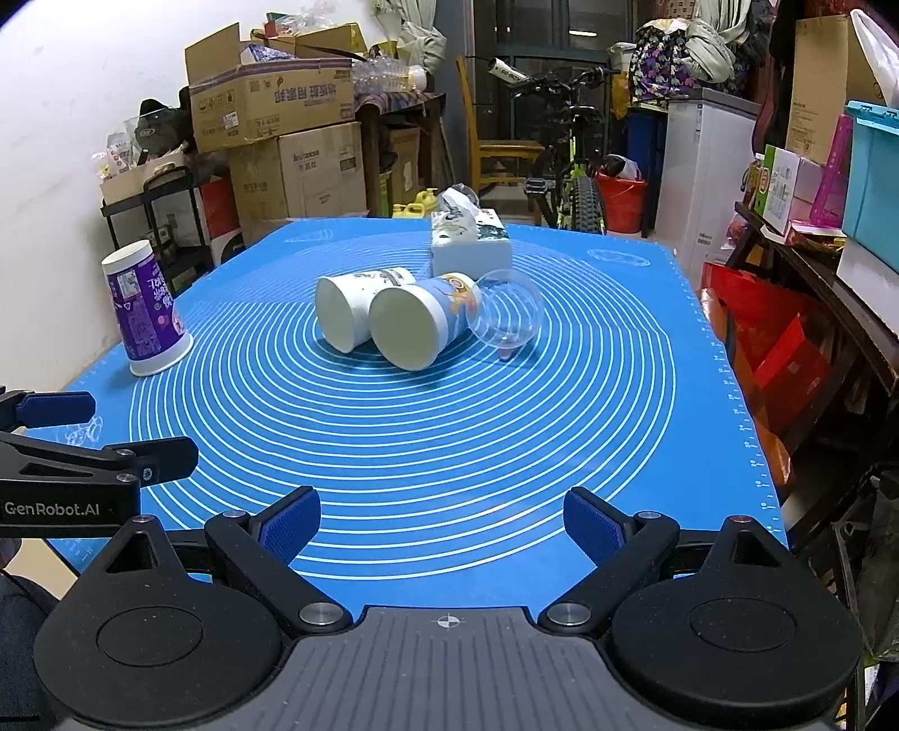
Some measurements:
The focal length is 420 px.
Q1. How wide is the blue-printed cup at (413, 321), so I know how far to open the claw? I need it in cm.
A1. 7.8 cm

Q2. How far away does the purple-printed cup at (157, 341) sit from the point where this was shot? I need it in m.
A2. 0.347 m

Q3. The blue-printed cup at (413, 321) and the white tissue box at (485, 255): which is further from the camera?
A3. The white tissue box

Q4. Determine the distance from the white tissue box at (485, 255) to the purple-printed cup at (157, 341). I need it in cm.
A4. 36.0 cm

